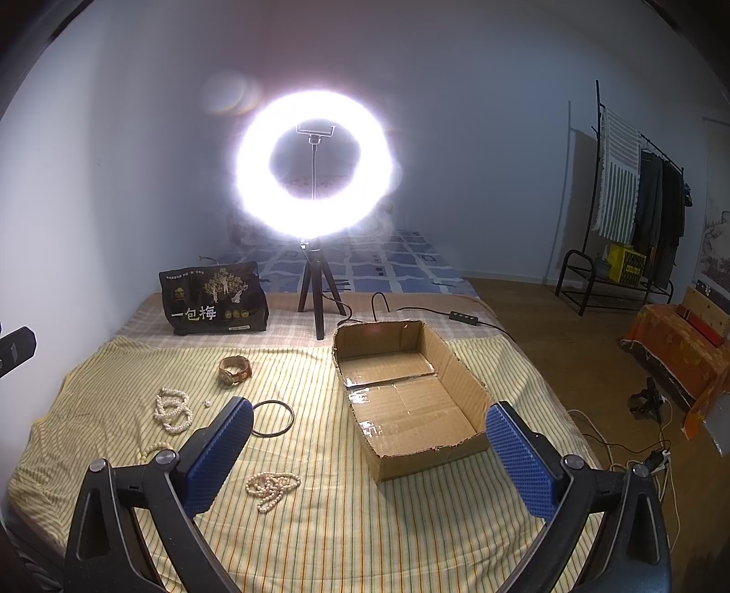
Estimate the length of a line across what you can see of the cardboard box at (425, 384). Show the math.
Physical span ≈ 18.1 cm
Edge pixels: (350, 409), (469, 371)
Apparent span = sqrt((469 - 350)^2 + (409 - 371)^2) = 125 px
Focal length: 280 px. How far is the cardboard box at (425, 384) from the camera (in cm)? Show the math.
Depth = focal length * physical span / apparent span = 280 * 18.1 / 125 = 40.5 cm
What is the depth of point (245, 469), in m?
0.28
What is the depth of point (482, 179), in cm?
161.9
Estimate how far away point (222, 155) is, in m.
1.01
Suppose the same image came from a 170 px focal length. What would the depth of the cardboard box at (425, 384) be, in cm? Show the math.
Depth = focal length * physical span / apparent span = 170 * 18.1 / 125 = 24.6 cm
